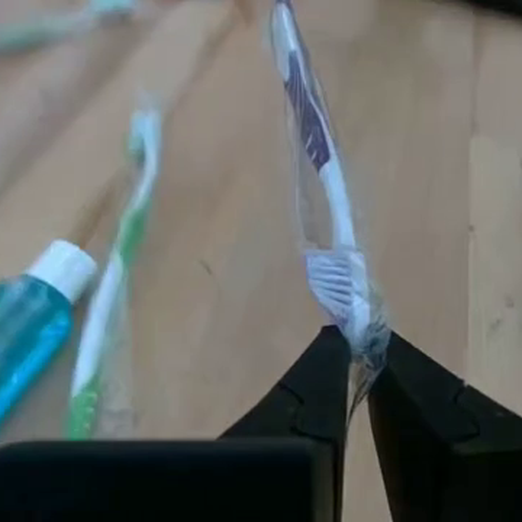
Which is the far one, the white cap located at 63,267 or the toothbrush located at 147,121?
A. the toothbrush
B. the white cap
A. the toothbrush
How wide is the white cap located at 63,267, so I know how far to open the claw?
0.9 inches
